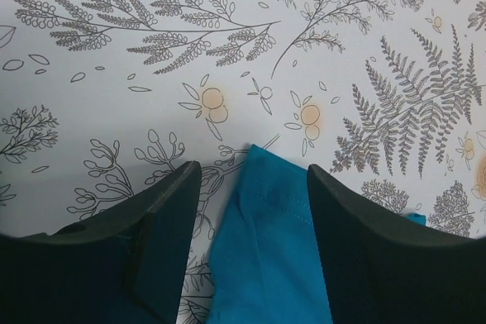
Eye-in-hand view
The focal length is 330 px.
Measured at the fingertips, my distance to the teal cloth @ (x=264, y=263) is 58 mm.
